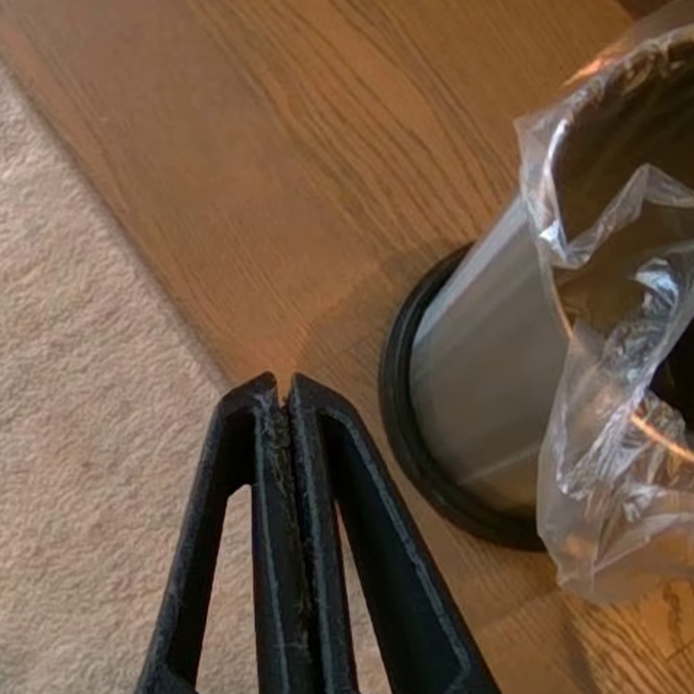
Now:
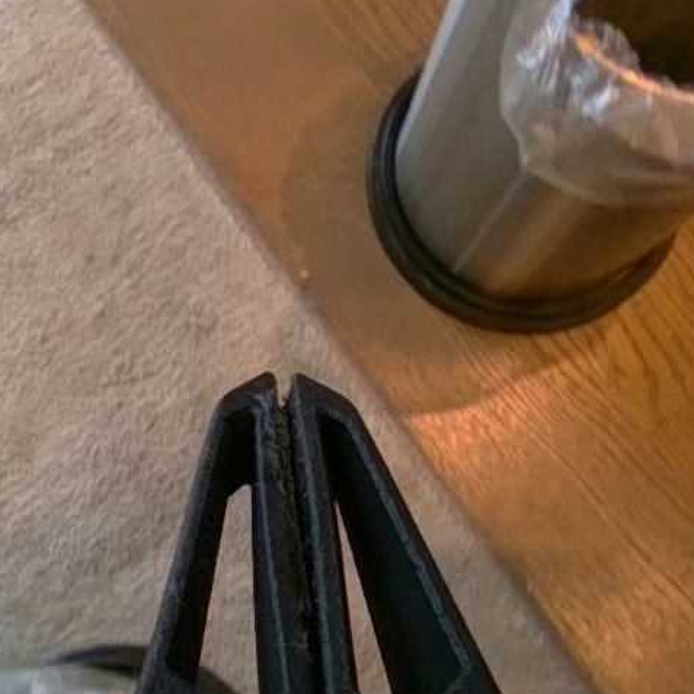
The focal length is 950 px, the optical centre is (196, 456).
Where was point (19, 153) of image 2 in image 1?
[13, 347]
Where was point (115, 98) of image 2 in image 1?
[115, 289]
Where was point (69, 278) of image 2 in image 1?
[64, 484]
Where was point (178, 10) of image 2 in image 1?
[182, 193]
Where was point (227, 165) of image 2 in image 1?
[232, 362]
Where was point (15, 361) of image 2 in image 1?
[7, 574]
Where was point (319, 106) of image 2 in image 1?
[329, 300]
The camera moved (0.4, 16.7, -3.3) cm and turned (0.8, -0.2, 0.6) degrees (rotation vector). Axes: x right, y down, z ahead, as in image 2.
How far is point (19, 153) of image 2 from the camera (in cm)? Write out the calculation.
Same point in image 1: (13, 347)
Lens distortion: small
Corrected for the turn = (13, 347) rotated by (-0.8, 0.2, -0.6) degrees = (16, 362)
Shift in y = 362 − 153 = 209 px
Pixels from centre = 362 − 456 = -94 px
Depth = (focal length × move down − pixels from centre × move ahead) ÷ shift = (950 × 16.7 − (-94) × (-3.3)) ÷ 209 = (15865 − 310.2) ÷ 209 = 15554.8 ÷ 209 = 74.4 cm
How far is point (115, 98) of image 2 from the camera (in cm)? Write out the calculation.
Same point in image 1: (115, 289)
Lens distortion: small
Corrected for the turn = (115, 289) rotated by (-0.8, 0.2, -0.6) degrees = (117, 304)
Shift in y = 304 − 98 = 206 px
Pixels from centre = 304 − 456 = -152 px
Depth = (focal length × move down − pixels from centre × move ahead) ÷ shift = (950 × 16.7 − (-152) × (-3.3)) ÷ 206 = (15865 − 501.6) ÷ 206 = 15363.4 ÷ 206 = 74.6 cm
